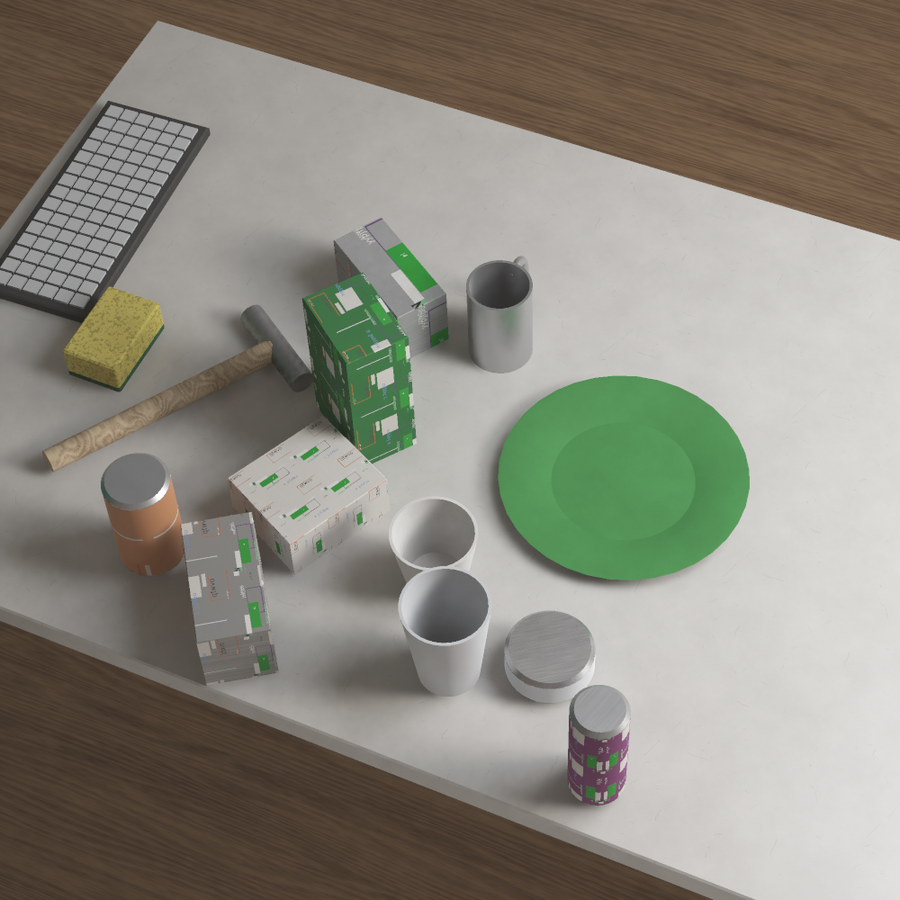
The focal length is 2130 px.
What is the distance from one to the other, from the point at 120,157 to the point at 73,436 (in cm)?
39.7

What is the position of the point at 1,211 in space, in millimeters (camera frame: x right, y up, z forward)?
(-743, 396, 3527)

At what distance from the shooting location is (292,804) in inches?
112.94

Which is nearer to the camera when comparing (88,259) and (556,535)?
(556,535)

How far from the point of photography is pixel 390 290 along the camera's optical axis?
219.3 centimetres

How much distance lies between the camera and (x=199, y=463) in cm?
216.3

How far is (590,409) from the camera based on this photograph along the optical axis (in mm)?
2176

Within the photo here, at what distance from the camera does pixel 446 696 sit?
199.4 cm

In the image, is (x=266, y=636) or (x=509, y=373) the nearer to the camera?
(x=266, y=636)

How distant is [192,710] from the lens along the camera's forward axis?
295.9cm

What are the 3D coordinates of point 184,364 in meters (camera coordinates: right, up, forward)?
(-0.279, 0.090, 2.240)

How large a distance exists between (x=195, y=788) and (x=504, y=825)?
42.2 centimetres

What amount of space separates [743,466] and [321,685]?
47.6cm

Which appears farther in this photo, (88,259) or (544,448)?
(88,259)

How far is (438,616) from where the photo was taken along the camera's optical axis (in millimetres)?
1993

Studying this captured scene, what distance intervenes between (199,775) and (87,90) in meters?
1.357

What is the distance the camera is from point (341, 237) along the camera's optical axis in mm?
2239
